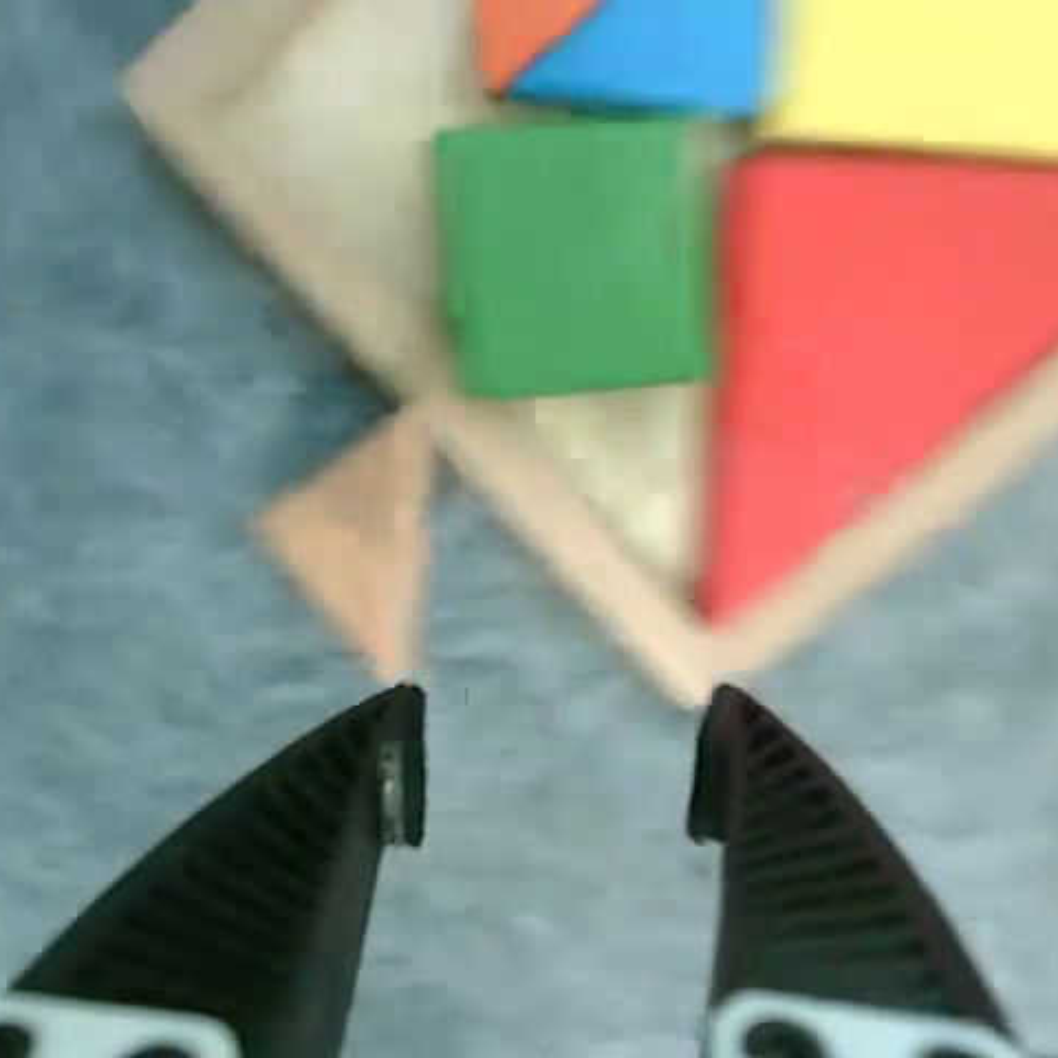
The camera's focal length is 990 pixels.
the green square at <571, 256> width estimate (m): 0.038
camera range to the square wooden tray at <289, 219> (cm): 13.7
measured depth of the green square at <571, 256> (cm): 13.6
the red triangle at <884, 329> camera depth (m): 0.138
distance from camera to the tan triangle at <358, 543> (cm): 15.3
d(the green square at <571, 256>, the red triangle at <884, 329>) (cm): 4.5
